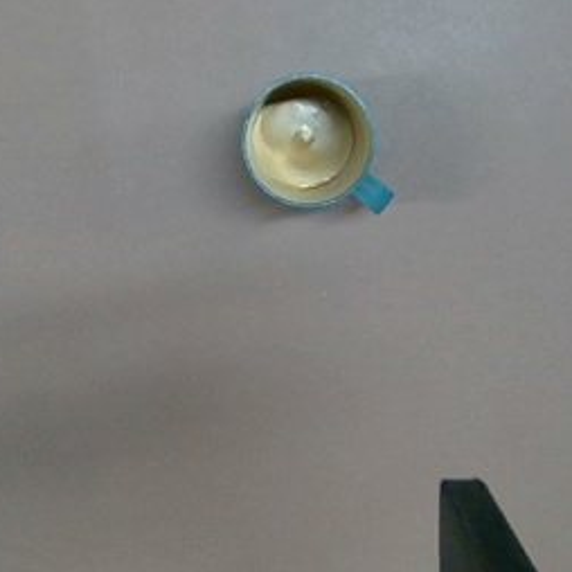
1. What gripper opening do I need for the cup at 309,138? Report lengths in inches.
3.5 inches
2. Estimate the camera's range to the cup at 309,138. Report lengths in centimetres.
63.6 centimetres
